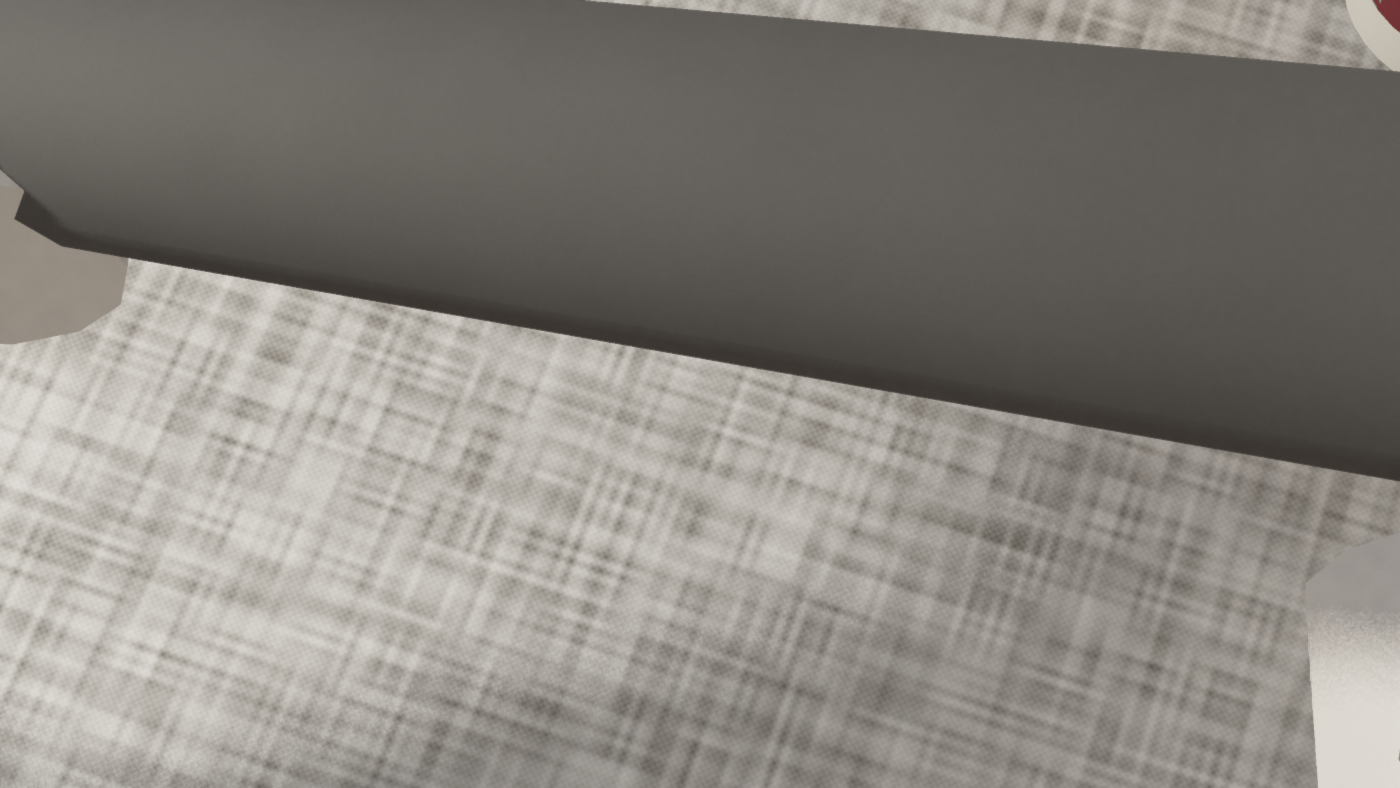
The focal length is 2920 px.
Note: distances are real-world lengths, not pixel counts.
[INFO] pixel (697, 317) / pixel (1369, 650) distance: 0.133 m
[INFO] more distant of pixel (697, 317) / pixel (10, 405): pixel (10, 405)
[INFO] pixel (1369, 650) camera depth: 0.469 m
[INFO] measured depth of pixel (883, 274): 0.385 m
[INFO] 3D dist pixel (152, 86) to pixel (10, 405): 0.240 m
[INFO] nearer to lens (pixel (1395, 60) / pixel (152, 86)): pixel (152, 86)
